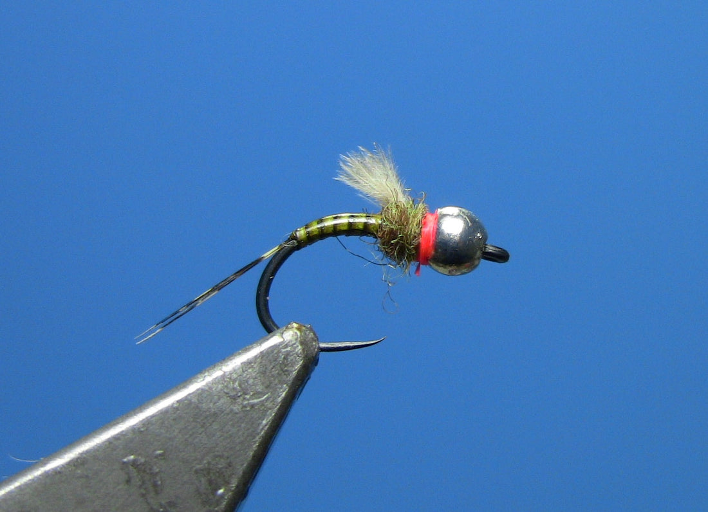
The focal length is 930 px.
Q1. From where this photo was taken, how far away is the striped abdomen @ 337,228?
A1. Approx. 4.0 cm.

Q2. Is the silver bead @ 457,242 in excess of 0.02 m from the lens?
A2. Yep.

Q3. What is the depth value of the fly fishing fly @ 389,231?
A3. Approx. 4.0 cm.

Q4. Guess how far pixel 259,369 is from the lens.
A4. Approx. 3.0 cm.

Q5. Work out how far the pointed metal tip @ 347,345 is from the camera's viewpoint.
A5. Approx. 3.6 cm.

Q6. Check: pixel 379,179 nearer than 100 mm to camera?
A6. Yep.

